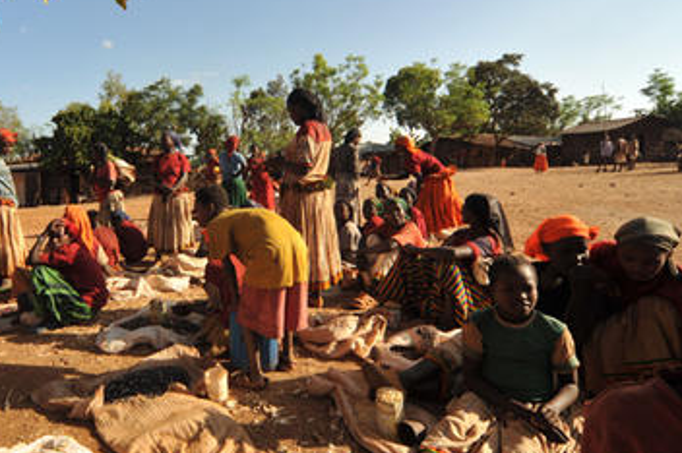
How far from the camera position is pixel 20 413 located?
299 centimetres

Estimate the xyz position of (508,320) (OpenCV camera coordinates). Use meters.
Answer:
(0.94, 0.56, 3.10)

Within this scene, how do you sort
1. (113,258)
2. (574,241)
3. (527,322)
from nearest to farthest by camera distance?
1. (527,322)
2. (574,241)
3. (113,258)

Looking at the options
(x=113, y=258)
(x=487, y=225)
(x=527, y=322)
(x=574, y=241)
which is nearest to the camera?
(x=527, y=322)

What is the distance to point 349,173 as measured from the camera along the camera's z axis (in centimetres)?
835

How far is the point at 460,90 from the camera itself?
44.8 metres

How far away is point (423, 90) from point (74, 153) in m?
33.7

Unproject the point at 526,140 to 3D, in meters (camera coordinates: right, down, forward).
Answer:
(13.46, -6.94, 38.80)

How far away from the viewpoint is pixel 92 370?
372cm

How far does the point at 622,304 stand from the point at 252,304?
242 cm

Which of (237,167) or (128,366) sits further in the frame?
(237,167)

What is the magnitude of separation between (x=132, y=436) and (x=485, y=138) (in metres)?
37.1

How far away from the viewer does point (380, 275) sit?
18.6ft

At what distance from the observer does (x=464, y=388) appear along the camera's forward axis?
331 cm

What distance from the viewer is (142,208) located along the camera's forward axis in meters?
18.0

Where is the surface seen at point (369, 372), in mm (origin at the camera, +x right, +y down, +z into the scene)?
(138, 1074, 3524)

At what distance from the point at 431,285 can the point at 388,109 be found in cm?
4490

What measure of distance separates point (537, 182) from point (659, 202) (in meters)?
6.45

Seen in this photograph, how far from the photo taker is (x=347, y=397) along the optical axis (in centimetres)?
341

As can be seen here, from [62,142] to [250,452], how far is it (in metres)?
24.4

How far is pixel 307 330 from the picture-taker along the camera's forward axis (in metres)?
4.40

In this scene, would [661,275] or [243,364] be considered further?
[243,364]

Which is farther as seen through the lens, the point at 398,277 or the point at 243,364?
the point at 398,277
